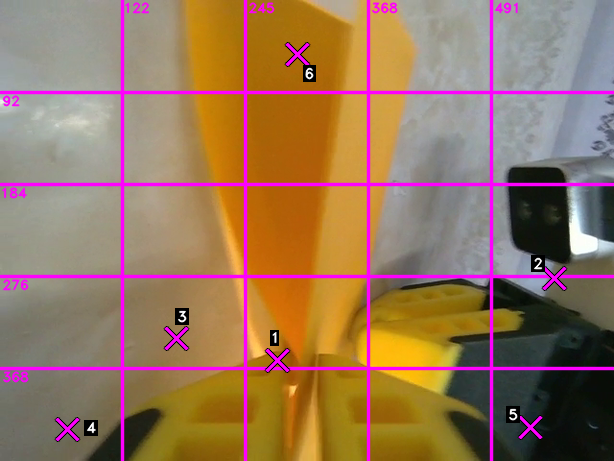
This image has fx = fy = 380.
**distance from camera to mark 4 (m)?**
0.080 meters

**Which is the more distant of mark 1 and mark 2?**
Mark 2

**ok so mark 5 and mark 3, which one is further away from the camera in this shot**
Mark 5

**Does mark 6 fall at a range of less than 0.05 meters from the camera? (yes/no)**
No

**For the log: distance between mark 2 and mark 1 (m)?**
0.160 meters

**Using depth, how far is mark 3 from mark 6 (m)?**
0.079 meters

